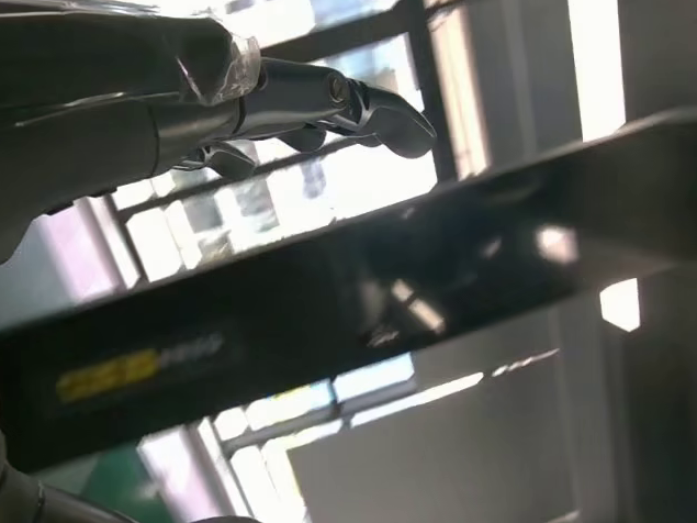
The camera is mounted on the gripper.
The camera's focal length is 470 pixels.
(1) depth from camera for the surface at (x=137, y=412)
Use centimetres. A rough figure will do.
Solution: 46
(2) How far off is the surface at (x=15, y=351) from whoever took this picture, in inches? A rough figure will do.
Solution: 17
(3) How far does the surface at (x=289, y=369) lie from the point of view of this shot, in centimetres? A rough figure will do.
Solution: 48
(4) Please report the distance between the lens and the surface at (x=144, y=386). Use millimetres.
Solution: 456
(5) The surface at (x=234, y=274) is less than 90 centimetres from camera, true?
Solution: Yes.
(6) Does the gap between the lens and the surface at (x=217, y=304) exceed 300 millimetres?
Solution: Yes.
